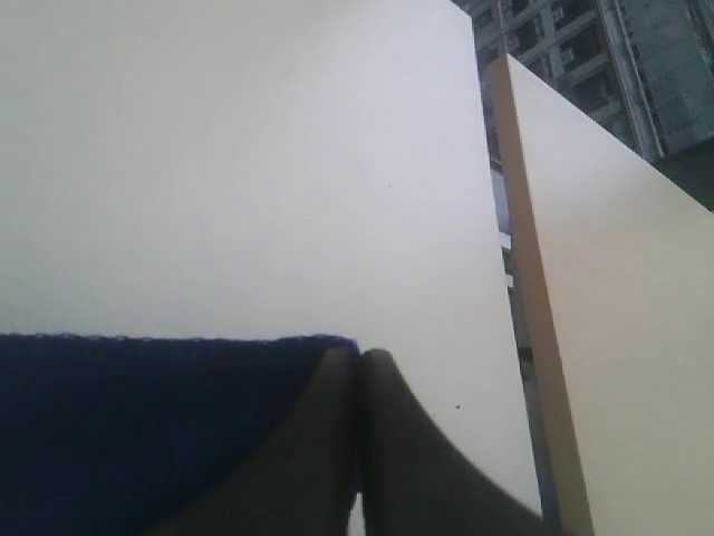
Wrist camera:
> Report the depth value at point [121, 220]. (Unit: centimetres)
Roughly 20.2 centimetres.
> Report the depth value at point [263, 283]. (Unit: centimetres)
Roughly 23.1 centimetres.
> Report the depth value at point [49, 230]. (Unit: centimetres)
Roughly 18.4 centimetres.
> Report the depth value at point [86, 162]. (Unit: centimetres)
Roughly 20.3 centimetres.
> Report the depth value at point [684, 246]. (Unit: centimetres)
Roughly 80.0 centimetres.
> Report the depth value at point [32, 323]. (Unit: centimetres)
Roughly 16.9 centimetres.
